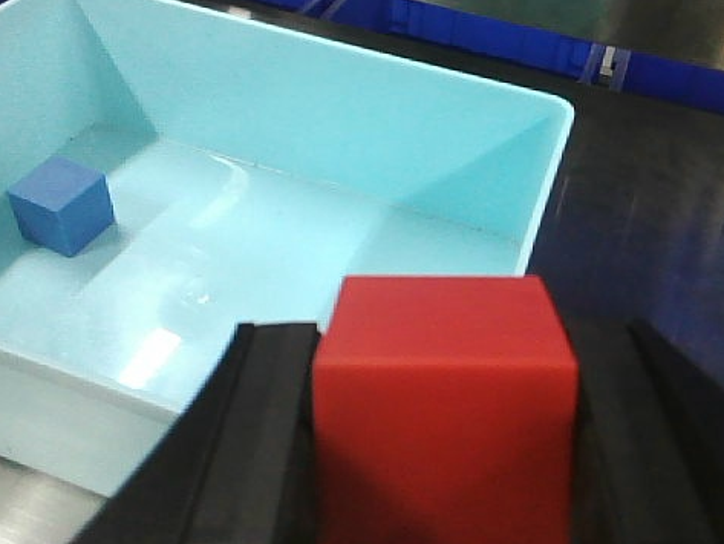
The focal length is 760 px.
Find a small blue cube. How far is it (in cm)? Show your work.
Position in the image: (60, 204)
Opposite edges: (23, 236), (105, 175)
Apparent size = sqrt((105 - 23)**2 + (236 - 175)**2) = 102 px
True size ~ 5.6 cm
Depth = focal length * true size / apparent size = 760 * 5.6 / 102 = 41.7 cm
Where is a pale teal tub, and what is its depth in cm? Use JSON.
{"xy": [329, 71], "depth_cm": 43.2}
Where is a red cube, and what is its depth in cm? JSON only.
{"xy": [447, 416], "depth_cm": 9.5}
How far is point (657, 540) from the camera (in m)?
0.069
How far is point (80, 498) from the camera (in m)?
0.314
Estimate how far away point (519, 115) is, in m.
0.414
